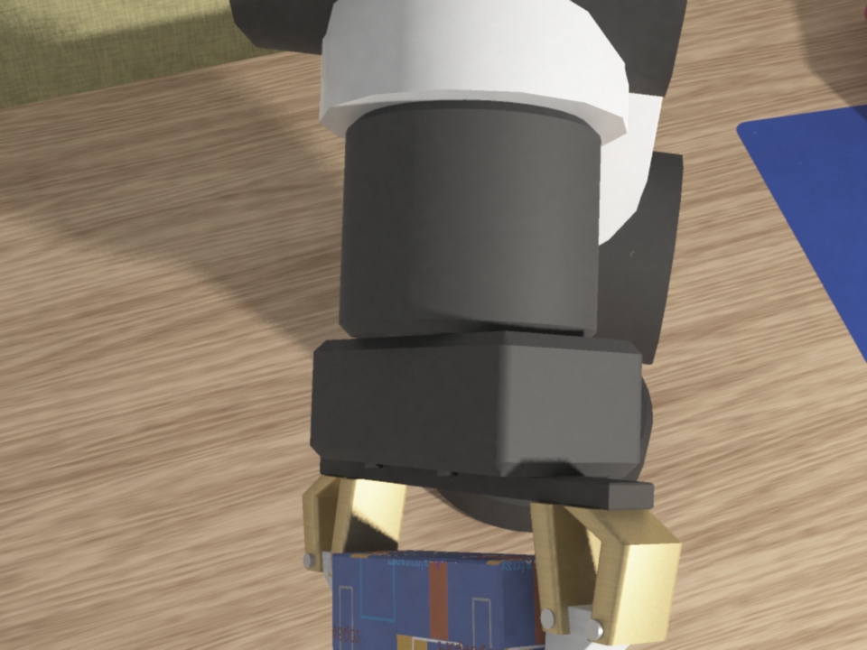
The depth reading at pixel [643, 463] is 745 millimetres.
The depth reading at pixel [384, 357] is 326 millimetres.
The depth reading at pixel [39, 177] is 912 millimetres.
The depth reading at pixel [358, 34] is 313 millimetres.
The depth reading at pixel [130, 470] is 750 millimetres.
